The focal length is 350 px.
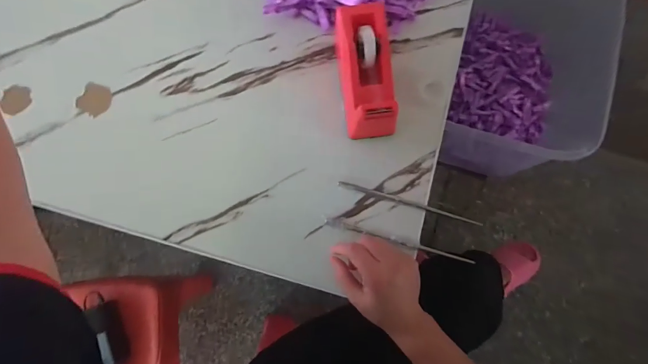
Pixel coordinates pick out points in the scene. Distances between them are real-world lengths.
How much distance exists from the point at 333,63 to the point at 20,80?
0.413 metres

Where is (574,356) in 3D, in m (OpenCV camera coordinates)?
(0.789, 0.550, 1.089)

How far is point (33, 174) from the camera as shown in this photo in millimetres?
440

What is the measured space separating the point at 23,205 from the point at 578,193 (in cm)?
145.5

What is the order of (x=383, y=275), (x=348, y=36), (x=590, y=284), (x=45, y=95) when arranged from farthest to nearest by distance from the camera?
(x=590, y=284) > (x=45, y=95) > (x=348, y=36) > (x=383, y=275)

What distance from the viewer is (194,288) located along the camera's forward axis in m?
1.099

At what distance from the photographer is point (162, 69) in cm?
46.3

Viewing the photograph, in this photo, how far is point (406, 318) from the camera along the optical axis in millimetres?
372

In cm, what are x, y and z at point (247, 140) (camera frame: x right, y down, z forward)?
(-11.1, -5.9, 49.8)

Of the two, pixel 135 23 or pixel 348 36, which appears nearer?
pixel 348 36

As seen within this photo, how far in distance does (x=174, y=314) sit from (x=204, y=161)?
0.480 metres

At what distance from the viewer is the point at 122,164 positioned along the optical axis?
48.1 centimetres

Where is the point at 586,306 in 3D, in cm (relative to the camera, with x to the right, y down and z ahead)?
(84.5, 40.0, 110.9)

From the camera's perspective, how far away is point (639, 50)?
1369 mm

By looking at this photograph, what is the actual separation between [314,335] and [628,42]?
5.648 ft

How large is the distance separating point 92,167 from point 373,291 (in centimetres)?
40.5

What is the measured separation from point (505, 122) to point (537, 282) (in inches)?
27.60

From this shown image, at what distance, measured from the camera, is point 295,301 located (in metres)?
1.116

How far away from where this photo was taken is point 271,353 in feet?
1.741

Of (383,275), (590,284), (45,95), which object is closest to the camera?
(383,275)

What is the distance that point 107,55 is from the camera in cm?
48.2

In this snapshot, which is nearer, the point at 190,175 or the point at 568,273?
the point at 190,175

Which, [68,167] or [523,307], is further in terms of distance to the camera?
[523,307]
